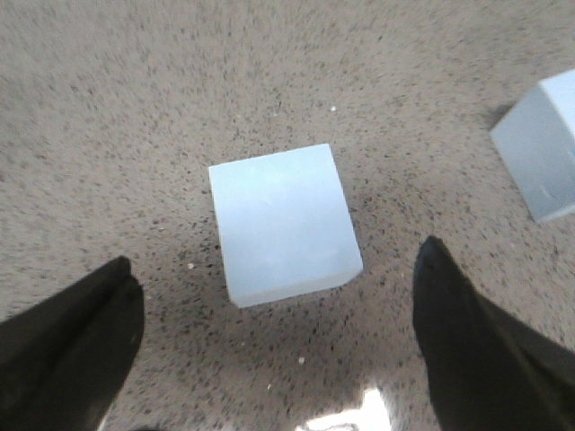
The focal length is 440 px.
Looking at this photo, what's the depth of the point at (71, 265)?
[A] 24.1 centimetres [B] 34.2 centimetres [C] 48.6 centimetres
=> [A] 24.1 centimetres
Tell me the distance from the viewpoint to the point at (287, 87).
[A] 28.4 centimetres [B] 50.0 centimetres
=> [A] 28.4 centimetres
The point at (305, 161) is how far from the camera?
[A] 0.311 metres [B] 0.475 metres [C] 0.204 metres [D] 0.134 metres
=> [C] 0.204 metres
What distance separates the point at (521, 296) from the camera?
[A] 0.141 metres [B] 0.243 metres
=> [B] 0.243 metres
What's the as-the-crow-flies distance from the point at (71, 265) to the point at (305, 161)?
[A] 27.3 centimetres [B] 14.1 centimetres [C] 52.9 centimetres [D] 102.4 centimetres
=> [B] 14.1 centimetres
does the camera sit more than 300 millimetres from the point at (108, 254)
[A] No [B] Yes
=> [A] No
